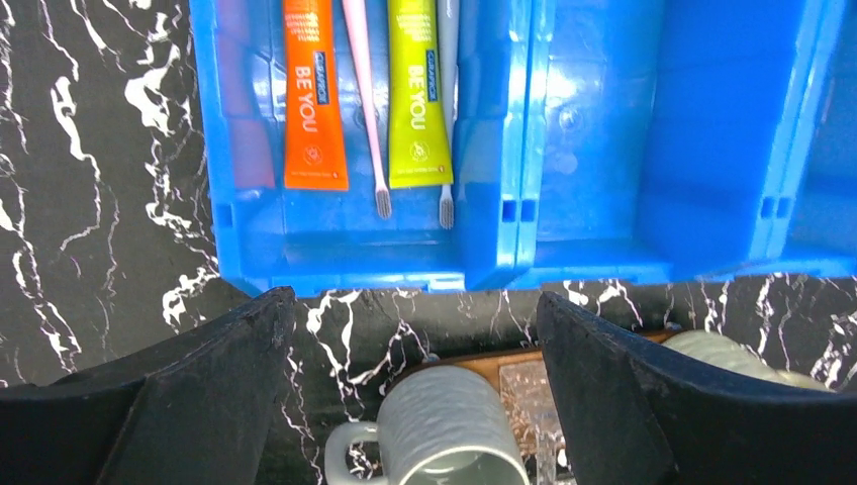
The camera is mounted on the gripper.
(1) The grey mug at x=442, y=433 vs the blue bin at x=673, y=91, closer to tool tip?
Solution: the grey mug
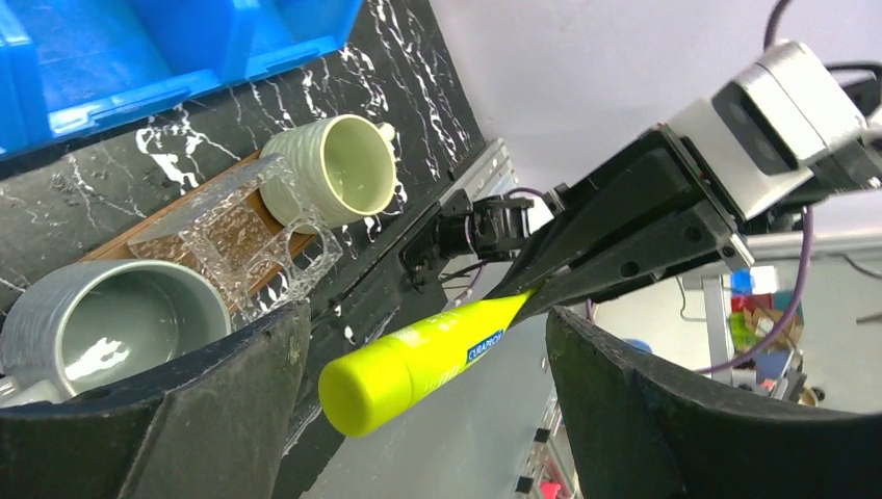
(2) The blue bin at x=108, y=59 vs the grey mug at x=111, y=316, closer to tool tip?
Solution: the grey mug
